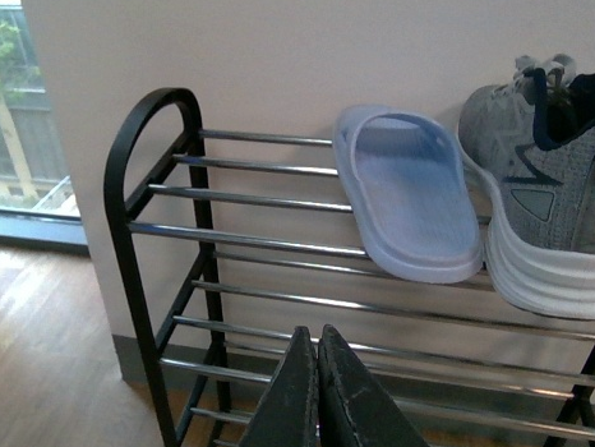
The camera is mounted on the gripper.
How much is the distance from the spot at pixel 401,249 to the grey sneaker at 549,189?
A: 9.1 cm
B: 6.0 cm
A
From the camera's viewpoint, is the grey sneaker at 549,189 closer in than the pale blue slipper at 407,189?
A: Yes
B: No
A
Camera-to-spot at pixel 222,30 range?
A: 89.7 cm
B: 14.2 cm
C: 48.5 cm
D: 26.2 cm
C
